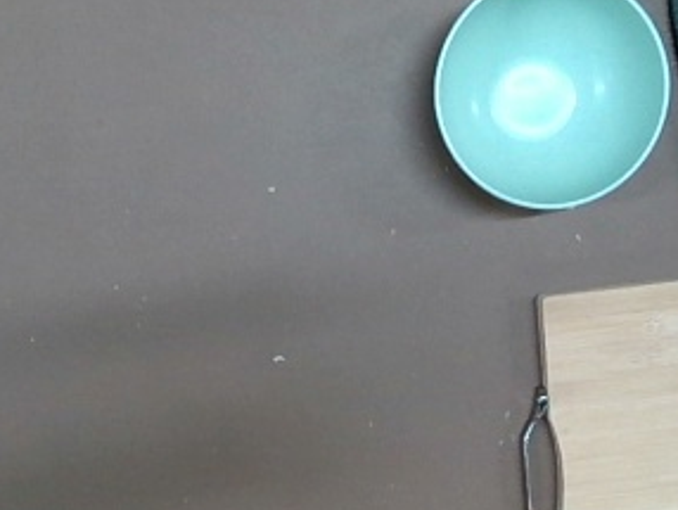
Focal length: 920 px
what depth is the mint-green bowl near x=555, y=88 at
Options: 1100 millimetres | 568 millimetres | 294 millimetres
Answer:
568 millimetres
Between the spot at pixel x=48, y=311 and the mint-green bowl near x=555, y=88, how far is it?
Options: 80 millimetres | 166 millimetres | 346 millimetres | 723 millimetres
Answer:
346 millimetres
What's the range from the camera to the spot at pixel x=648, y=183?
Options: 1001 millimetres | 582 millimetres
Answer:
582 millimetres
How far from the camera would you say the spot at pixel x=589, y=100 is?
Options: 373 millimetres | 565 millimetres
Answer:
565 millimetres
